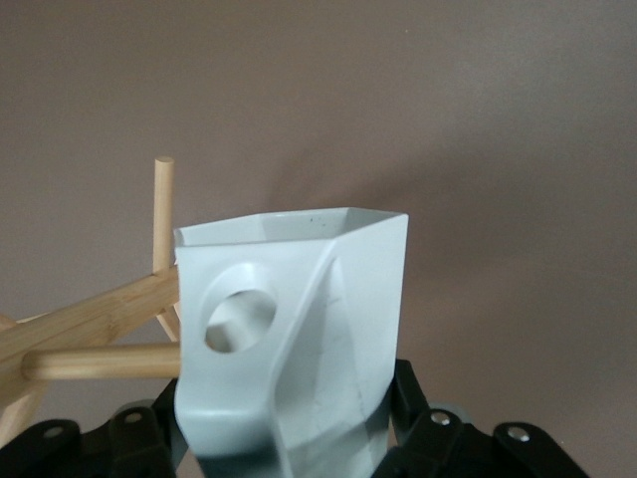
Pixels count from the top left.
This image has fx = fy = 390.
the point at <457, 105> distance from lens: 36 centimetres
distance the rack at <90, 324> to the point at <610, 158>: 43 centimetres
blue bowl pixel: No blue bowl visible
